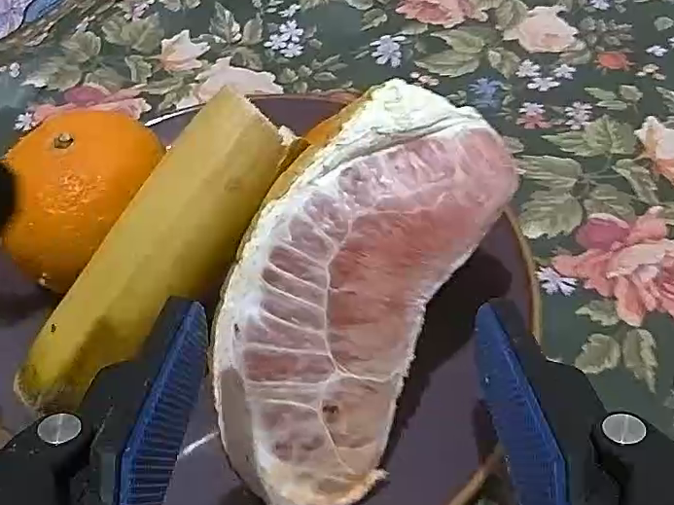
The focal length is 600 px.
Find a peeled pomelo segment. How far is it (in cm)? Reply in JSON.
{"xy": [340, 266], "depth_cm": 14.1}
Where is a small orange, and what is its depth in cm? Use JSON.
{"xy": [81, 164], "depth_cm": 17.9}
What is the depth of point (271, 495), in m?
0.134
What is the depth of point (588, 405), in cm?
8.3
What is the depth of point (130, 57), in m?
0.325
